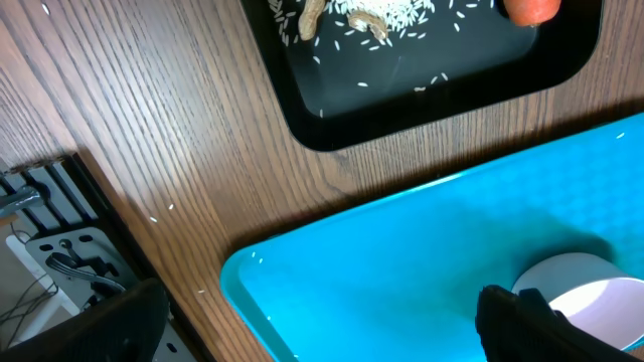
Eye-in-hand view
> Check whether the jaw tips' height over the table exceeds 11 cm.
yep
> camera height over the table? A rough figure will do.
It's 24 cm up.
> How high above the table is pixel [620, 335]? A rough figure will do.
It's 3 cm up.
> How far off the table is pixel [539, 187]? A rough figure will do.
It's 0 cm up.
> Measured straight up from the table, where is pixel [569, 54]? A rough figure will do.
It's 3 cm up.
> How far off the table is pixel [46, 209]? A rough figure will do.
It's 2 cm up.
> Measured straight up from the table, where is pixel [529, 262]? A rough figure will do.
It's 0 cm up.
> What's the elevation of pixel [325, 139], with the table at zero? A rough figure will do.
Its height is 2 cm.
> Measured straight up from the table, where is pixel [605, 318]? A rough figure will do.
Its height is 2 cm.
